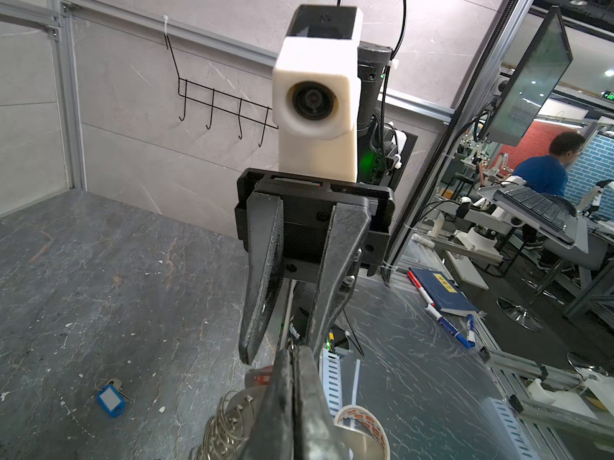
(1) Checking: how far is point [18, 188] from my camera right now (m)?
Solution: 0.619 m.
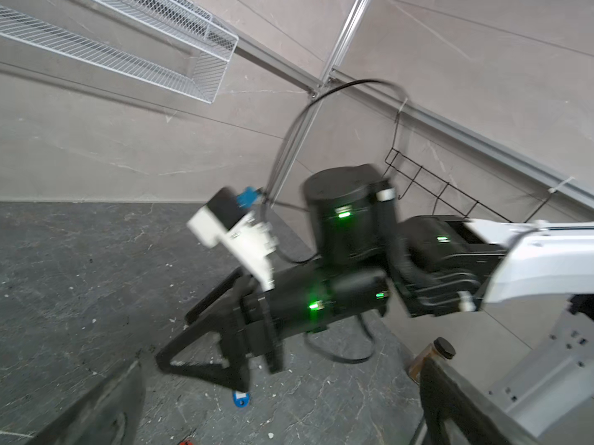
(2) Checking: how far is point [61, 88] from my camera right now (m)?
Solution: 0.477 m.
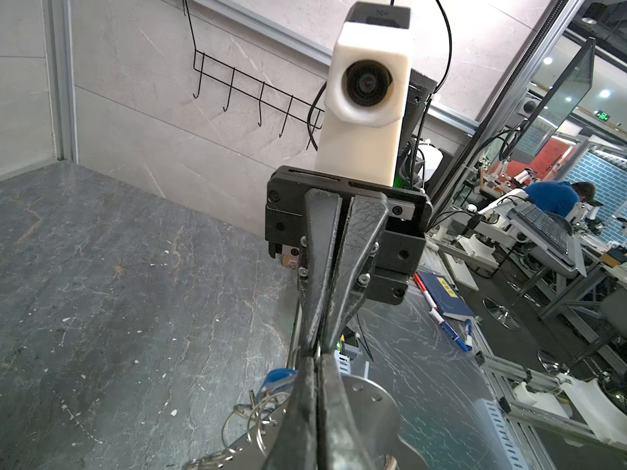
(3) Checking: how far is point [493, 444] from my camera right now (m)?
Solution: 0.542 m.
